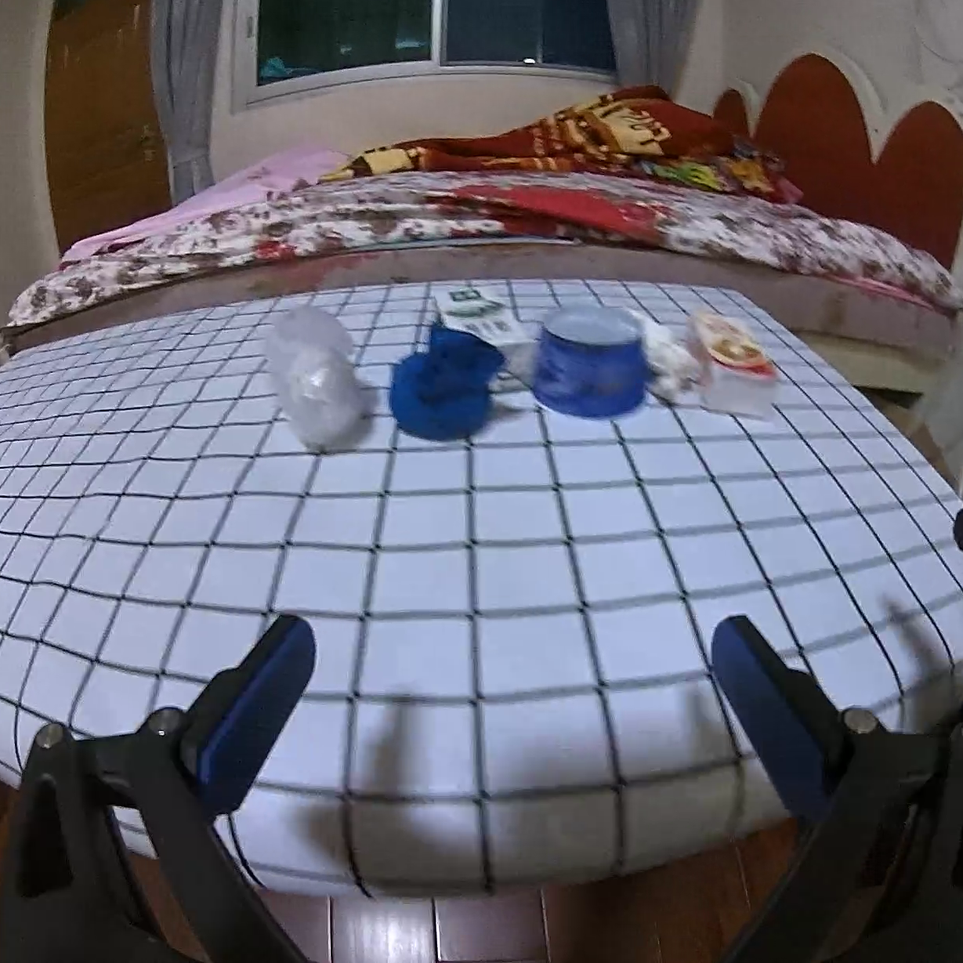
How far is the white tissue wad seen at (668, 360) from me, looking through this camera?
30.9 centimeters
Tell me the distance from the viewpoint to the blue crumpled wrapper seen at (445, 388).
26.1 centimeters
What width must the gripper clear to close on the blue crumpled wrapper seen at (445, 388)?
6.1 centimeters
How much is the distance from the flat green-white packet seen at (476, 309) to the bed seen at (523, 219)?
28.9 centimeters
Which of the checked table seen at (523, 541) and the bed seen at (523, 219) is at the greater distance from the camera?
the bed
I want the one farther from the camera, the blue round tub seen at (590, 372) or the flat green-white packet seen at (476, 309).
the flat green-white packet
